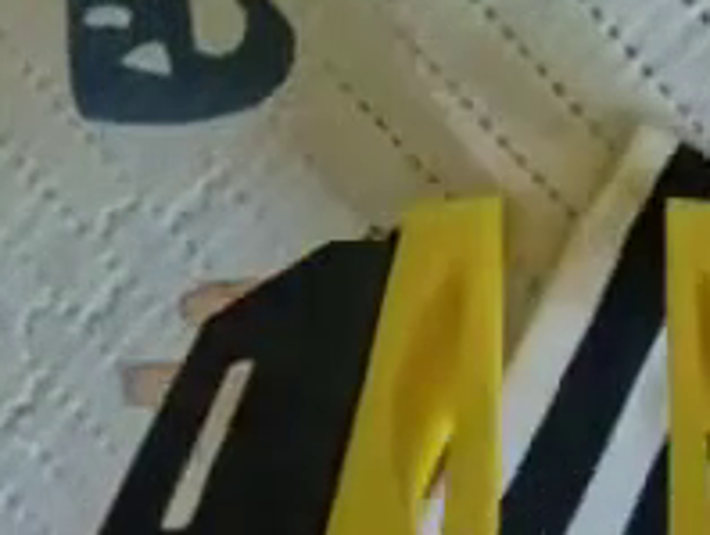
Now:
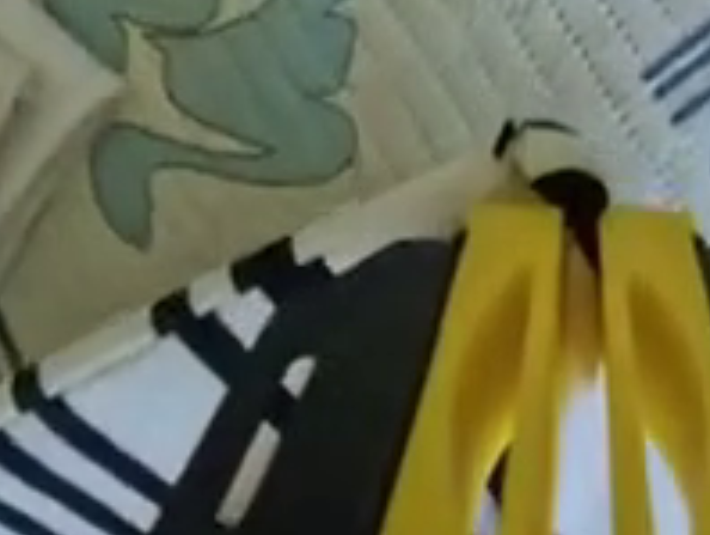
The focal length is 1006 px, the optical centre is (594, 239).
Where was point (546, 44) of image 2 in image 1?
out of view
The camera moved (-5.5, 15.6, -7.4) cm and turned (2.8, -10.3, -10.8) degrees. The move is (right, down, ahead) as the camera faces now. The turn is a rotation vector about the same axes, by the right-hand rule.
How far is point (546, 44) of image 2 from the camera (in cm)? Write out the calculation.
Same point in image 1: out of view, so can't triangulate
Depth ≈ 24.7 cm
